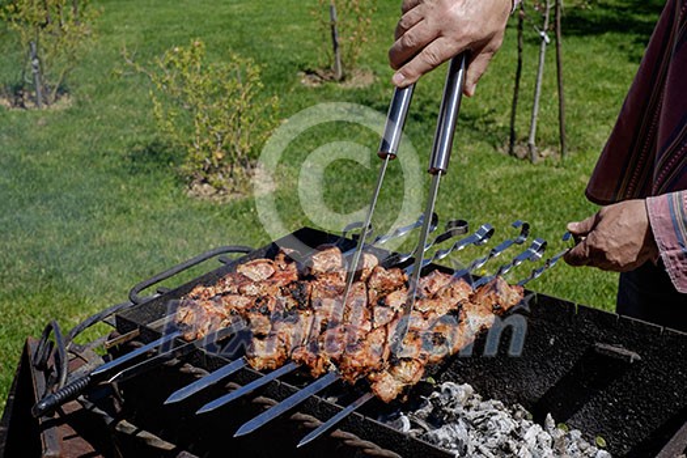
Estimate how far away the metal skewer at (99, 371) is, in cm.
202.7
